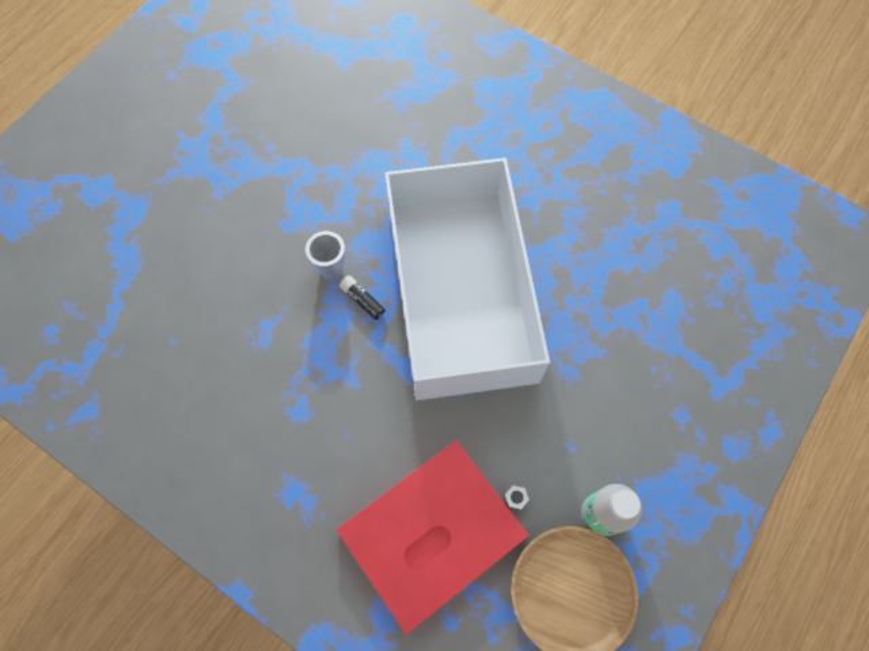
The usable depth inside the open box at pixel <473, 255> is 8.6cm.
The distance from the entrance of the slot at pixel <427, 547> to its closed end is 0.8cm.
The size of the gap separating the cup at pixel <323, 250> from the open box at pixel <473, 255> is 6.6cm.
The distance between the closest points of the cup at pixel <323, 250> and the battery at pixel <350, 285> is 1.1cm.
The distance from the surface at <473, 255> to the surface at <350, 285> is 17.7cm.
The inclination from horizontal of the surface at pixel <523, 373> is 90 deg.
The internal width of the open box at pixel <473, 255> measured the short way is 15.6cm.
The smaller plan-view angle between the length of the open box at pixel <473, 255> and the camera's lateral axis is 82 deg.
